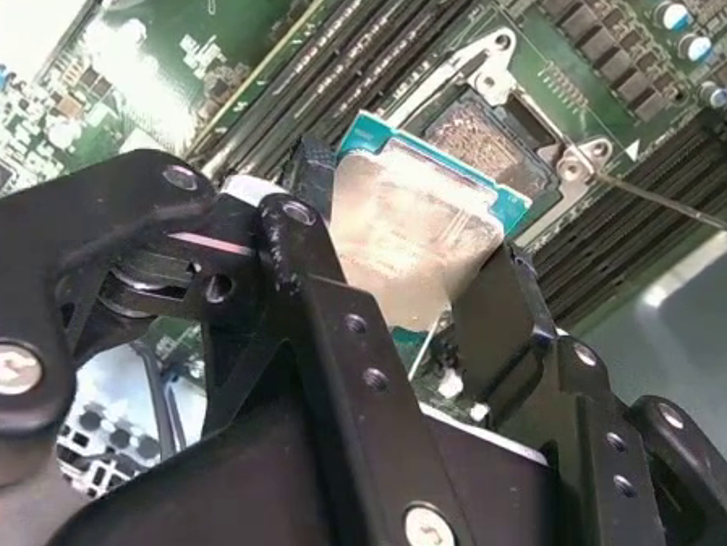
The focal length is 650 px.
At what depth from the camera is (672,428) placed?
11.0 centimetres

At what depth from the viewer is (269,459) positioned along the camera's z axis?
2.74 inches

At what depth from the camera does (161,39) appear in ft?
0.70

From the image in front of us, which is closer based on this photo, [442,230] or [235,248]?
[235,248]

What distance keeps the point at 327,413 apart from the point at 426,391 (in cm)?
22.5

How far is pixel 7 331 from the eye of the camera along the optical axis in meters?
0.06

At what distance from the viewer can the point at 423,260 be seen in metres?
0.15

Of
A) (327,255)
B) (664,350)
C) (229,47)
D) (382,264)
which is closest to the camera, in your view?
(327,255)

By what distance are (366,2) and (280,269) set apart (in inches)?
5.60

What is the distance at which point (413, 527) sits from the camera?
0.06 metres

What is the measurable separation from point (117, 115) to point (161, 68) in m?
0.02

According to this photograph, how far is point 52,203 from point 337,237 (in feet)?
0.23

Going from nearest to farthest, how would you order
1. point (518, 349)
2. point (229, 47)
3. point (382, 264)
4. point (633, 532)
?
point (633, 532), point (518, 349), point (382, 264), point (229, 47)

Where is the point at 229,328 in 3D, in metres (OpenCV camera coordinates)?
(-0.023, 0.009, 0.109)

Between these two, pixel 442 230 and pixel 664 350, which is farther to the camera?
pixel 664 350

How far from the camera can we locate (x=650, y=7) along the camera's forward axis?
213 millimetres

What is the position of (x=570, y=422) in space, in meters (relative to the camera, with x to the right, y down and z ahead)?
(0.031, 0.023, 0.097)

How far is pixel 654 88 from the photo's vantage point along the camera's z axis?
0.742ft

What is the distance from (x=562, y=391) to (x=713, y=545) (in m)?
0.03

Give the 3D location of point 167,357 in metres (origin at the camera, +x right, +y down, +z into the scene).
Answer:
(-0.084, 0.036, 0.277)

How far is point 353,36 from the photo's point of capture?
212 millimetres

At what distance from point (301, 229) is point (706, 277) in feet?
0.67

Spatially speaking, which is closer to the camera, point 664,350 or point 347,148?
point 347,148
